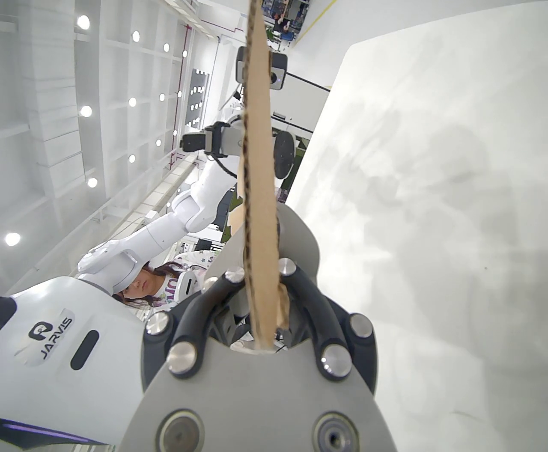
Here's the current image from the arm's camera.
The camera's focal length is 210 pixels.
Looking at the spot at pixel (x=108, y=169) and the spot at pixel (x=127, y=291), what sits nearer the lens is the spot at pixel (x=127, y=291).
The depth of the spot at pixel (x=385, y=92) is 1.1ft.
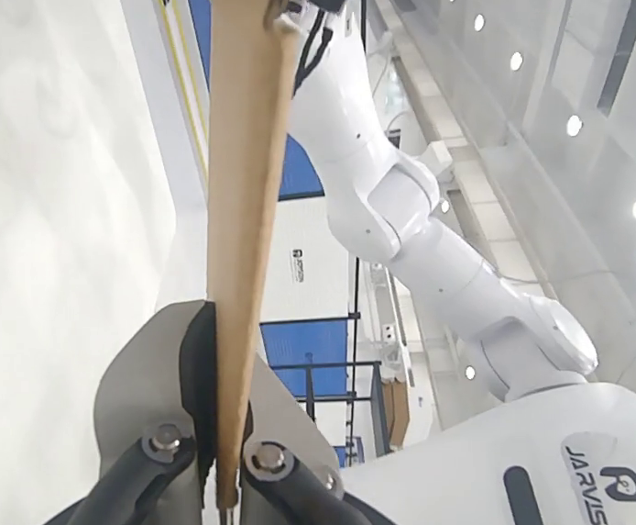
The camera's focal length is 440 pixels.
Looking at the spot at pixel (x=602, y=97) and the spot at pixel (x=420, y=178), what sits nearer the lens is the spot at pixel (x=420, y=178).
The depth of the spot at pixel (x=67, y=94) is 1.3ft.
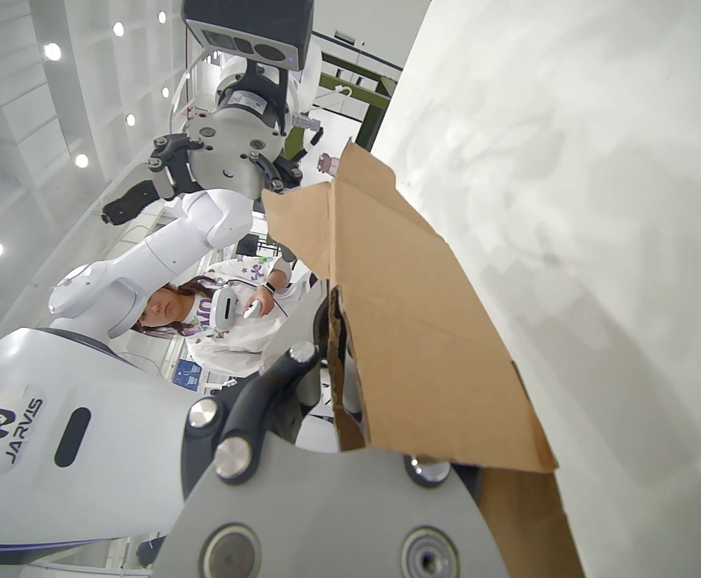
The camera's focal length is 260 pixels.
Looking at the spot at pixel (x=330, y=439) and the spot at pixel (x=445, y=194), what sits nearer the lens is the spot at pixel (x=445, y=194).
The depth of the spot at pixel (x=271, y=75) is 0.7ft.
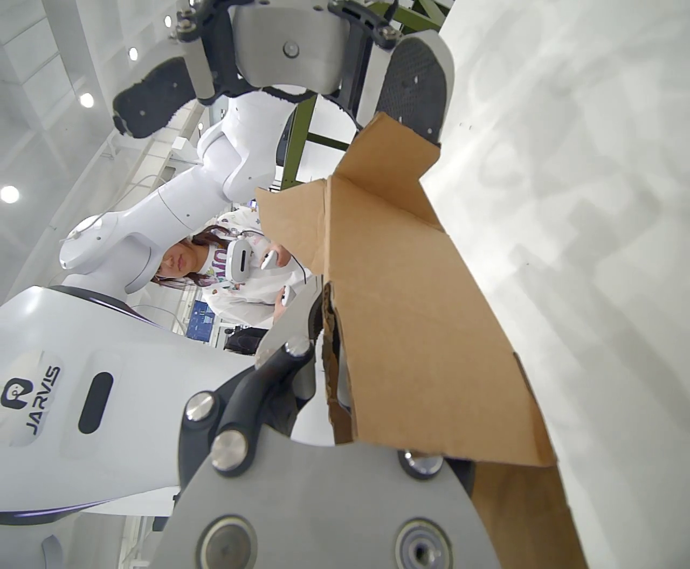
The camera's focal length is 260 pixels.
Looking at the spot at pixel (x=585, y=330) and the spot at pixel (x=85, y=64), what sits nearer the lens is the spot at pixel (x=585, y=330).
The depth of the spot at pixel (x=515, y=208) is 0.8ft.
